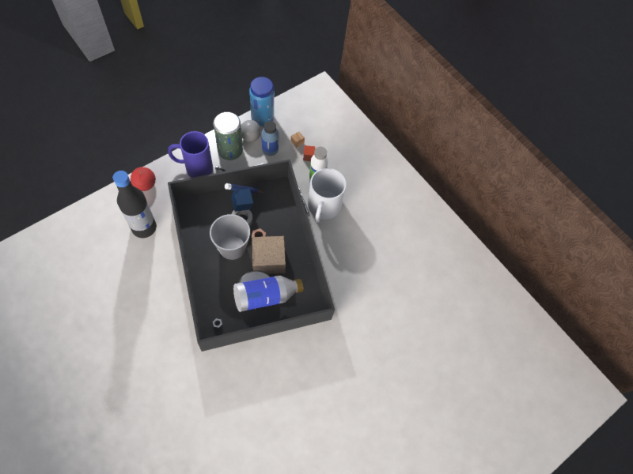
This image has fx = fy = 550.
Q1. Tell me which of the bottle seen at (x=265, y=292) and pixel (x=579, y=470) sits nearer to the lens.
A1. The bottle seen at (x=265, y=292).

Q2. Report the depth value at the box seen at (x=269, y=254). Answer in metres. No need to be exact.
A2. 1.3 m.

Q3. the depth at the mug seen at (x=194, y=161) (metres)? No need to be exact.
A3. 1.3 m.

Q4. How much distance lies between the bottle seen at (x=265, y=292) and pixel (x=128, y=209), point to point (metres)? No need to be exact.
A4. 0.3 m.

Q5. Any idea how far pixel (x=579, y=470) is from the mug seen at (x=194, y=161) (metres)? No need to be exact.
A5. 1.6 m.

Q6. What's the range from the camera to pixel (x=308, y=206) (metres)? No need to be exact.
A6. 1.4 m.

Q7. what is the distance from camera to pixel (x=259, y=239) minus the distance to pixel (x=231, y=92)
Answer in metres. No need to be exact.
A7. -1.1 m.

